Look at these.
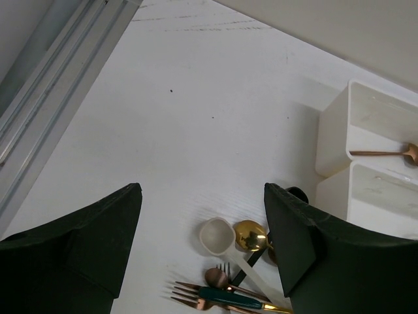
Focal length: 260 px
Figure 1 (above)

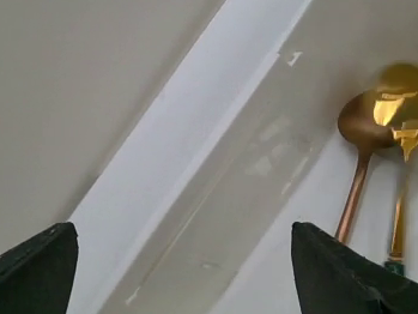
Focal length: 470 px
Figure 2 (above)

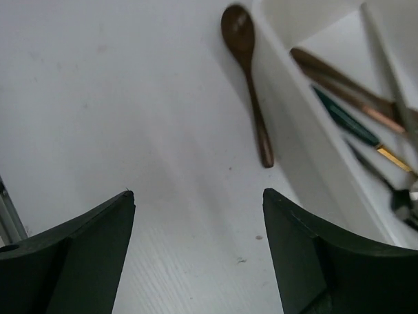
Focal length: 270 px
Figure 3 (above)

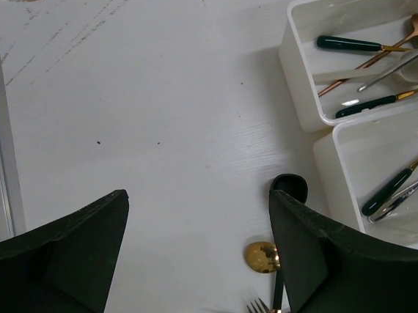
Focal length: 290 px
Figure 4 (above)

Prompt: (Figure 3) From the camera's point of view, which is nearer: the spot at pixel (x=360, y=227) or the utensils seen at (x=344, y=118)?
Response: spot at pixel (x=360, y=227)

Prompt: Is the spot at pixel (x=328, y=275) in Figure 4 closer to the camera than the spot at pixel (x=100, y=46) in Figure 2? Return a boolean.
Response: True

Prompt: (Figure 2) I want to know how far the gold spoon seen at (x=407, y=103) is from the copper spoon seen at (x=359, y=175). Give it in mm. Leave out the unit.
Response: 46

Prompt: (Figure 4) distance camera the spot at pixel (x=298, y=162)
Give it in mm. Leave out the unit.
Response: 382

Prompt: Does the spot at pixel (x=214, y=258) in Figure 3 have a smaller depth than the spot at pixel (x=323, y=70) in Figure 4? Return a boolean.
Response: True

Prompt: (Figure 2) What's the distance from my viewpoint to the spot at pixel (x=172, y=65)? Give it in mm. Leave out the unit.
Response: 392

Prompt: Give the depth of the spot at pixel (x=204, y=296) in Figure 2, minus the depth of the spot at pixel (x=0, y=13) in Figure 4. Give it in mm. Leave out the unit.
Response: -126

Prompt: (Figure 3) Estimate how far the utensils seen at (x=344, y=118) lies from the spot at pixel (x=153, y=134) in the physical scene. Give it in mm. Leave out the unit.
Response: 188

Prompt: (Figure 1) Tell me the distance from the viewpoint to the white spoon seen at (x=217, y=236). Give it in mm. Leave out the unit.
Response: 355

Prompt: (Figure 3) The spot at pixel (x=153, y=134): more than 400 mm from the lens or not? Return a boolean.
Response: False

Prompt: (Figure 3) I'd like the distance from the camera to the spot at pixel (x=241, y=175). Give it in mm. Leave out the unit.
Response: 269

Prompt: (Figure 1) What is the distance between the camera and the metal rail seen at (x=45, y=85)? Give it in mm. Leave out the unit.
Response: 391

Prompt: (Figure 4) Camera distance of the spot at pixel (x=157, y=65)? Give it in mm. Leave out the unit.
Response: 397

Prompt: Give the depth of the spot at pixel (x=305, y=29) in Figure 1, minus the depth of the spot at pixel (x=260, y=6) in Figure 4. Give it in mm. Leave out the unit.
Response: 98

